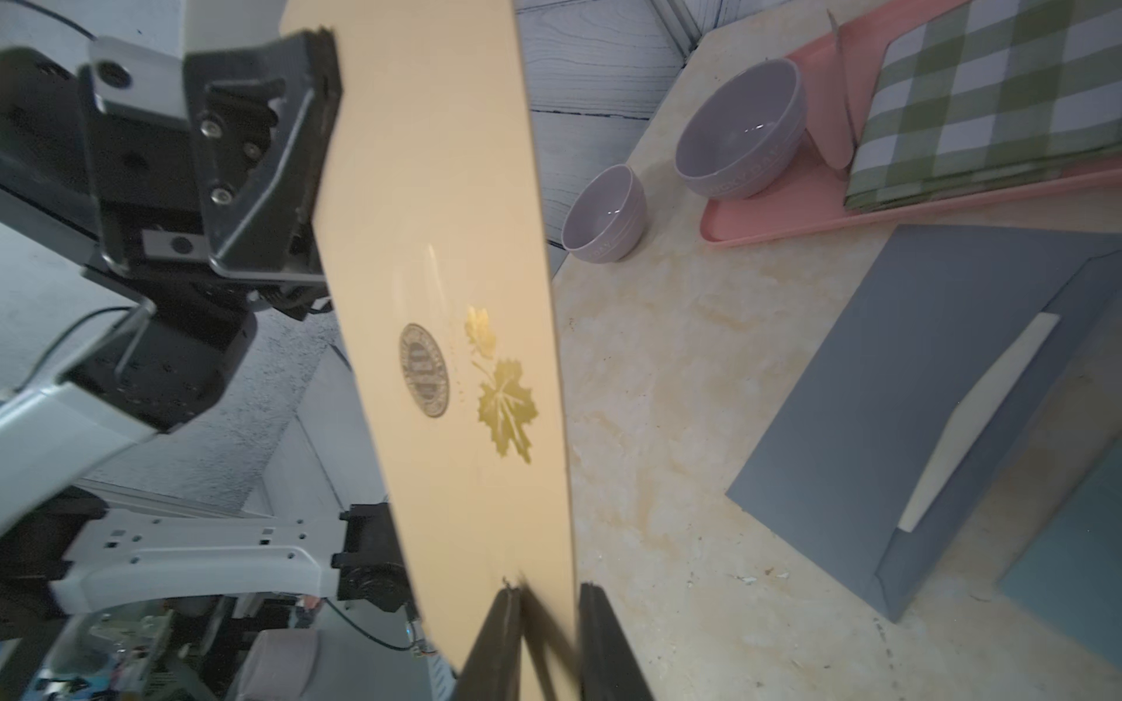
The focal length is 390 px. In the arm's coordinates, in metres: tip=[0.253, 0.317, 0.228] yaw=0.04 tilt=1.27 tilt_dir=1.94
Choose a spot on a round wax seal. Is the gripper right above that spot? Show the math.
Round wax seal: at (425, 369)
Going straight down, the gripper lands at: (555, 596)
Error right in the image ≈ -0.012 m
Error up in the image ≈ 0.050 m
Image right, in the arm's axes = (cos(yaw), sin(yaw)) = (cos(0.04), sin(0.04)) = (0.999, 0.040)
Image up, in the arm's axes = (-sin(yaw), cos(yaw)) = (-0.040, 0.999)
Move = error right × image right + error up × image up = -0.012 × (0.999, 0.040) + 0.050 × (-0.040, 0.999) = (-0.014, 0.049) m
New position = tip + move = (0.253, 0.317) + (-0.014, 0.049) = (0.239, 0.366) m
Length of the move = √((-0.014)² + 0.049²) = 0.051 m
Lined up (within 0.02 m)? 0.051 ≥ 0.02, so no
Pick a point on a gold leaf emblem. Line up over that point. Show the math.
Gold leaf emblem: at (508, 407)
Going straight down, the gripper lands at: (555, 596)
Error right in the image ≈ 0.017 m (measured in the arm's xy plane; from this camera angle, the point appears left of the landing spot)
Error up in the image ≈ 0.028 m
Image right, in the arm's axes = (cos(yaw), sin(yaw)) = (cos(0.04), sin(0.04)) = (0.999, 0.040)
Image up, in the arm's axes = (-sin(yaw), cos(yaw)) = (-0.040, 0.999)
Move = error right × image right + error up × image up = 0.017 × (0.999, 0.040) + 0.028 × (-0.040, 0.999) = (0.016, 0.029) m
New position = tip + move = (0.253, 0.317) + (0.016, 0.029) = (0.269, 0.346) m
Length of the move = √(0.016² + 0.029²) = 0.033 m
Already lined up (within 0.02 m)? 0.033 ≥ 0.02, so no
